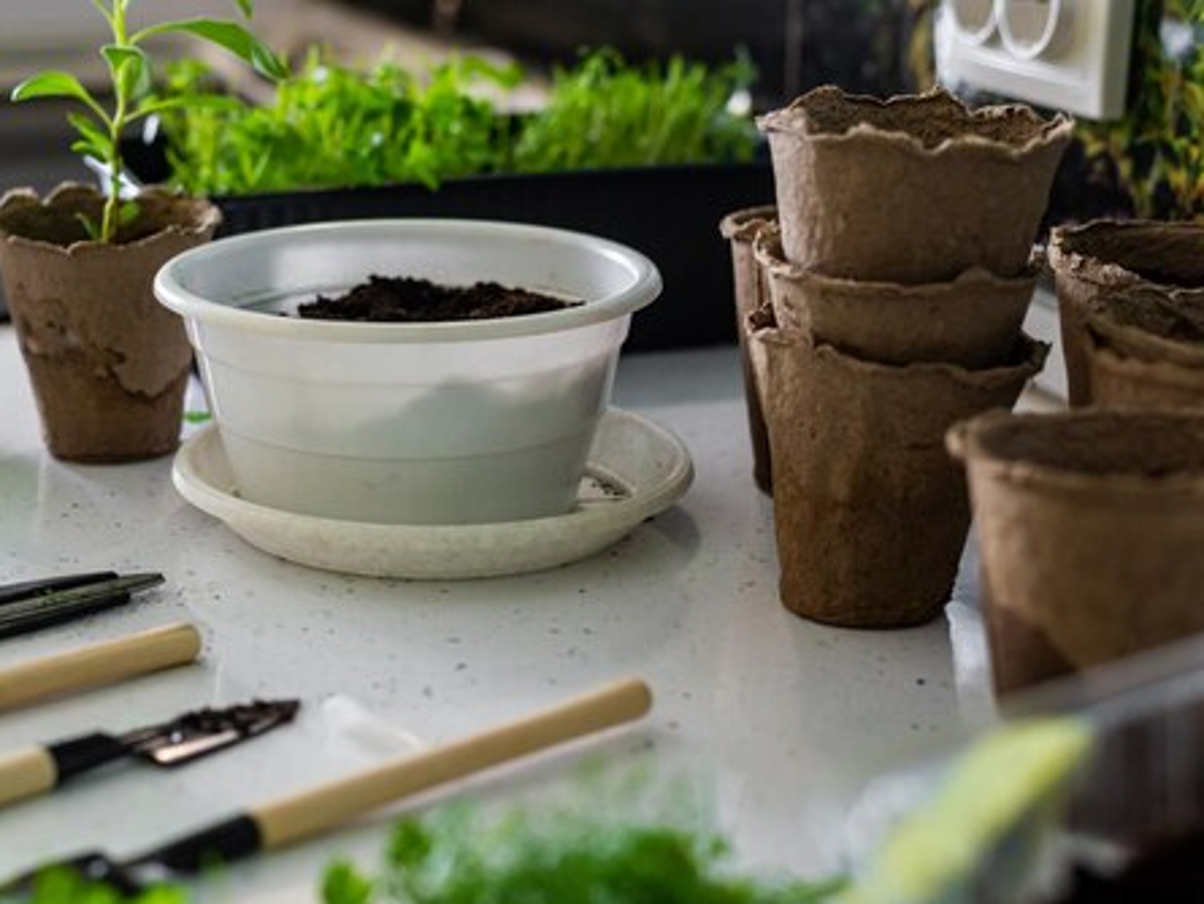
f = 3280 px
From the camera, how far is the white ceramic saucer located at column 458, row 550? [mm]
953 mm
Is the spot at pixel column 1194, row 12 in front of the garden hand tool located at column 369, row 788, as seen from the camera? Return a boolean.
false
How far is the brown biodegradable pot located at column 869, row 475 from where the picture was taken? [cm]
90.5 cm
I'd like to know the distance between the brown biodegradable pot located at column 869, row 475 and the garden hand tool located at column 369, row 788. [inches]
7.3 in
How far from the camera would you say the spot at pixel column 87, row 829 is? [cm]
82.3 cm
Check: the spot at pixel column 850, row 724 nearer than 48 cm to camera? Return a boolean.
false
